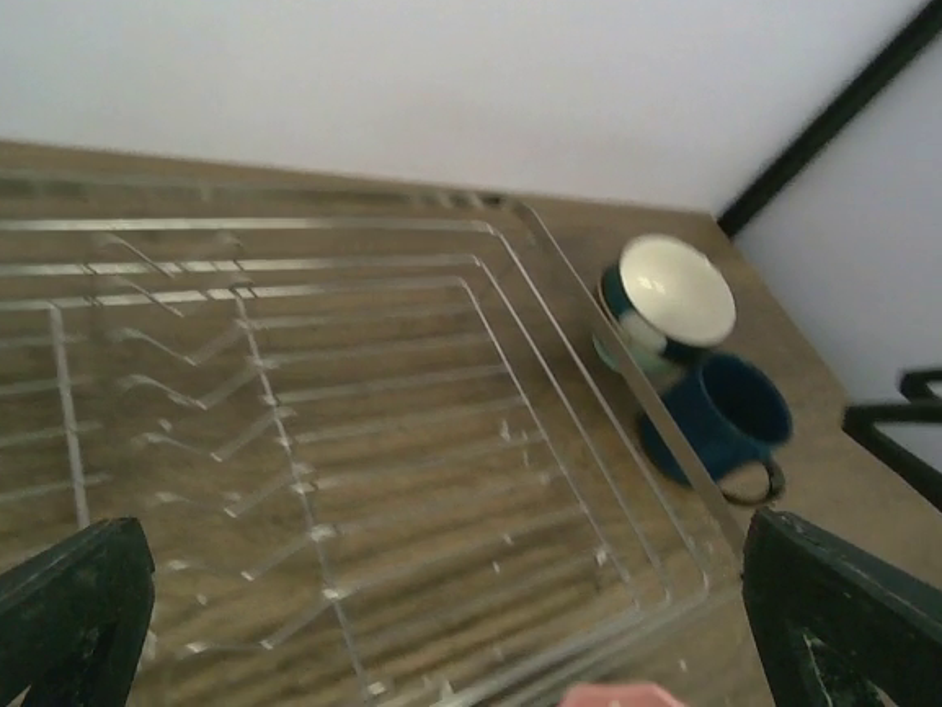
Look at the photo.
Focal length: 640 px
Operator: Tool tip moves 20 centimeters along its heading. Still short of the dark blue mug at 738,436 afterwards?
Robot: Yes
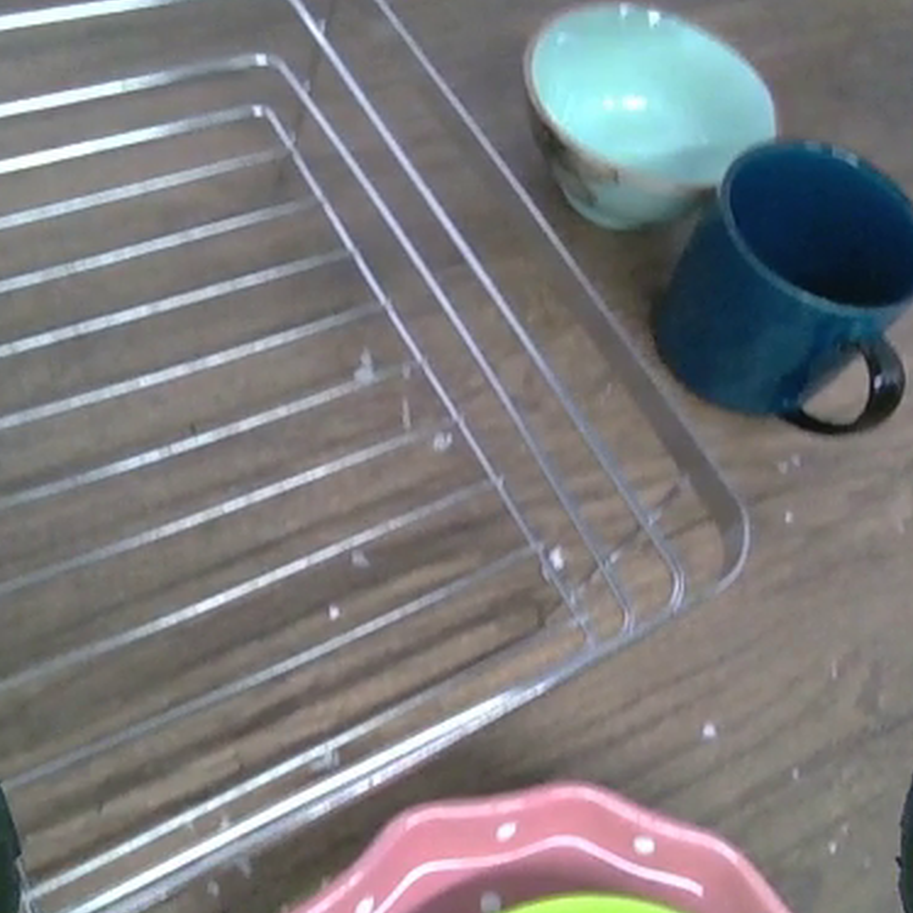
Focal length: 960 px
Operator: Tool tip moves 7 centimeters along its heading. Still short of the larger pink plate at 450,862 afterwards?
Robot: Yes
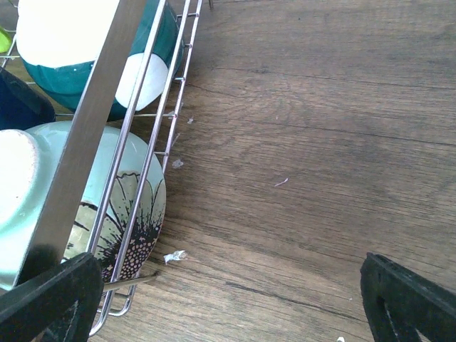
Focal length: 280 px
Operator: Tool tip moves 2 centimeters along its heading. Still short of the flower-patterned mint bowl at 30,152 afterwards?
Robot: Yes
